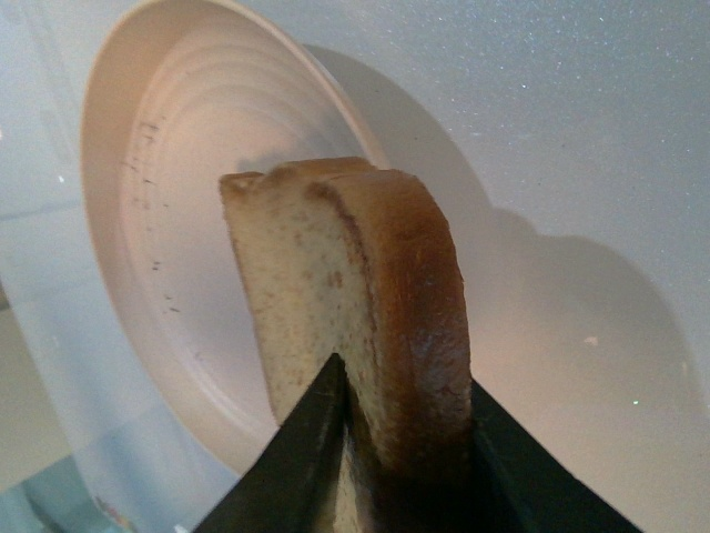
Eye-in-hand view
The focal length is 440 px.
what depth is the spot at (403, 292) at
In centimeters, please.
The depth is 7.1 cm.

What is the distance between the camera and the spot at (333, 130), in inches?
Around 6.3 in.

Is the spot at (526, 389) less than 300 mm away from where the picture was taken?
yes

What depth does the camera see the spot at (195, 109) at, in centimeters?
The camera is 20.3 cm from the spot at (195, 109).

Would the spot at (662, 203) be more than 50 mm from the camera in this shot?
yes

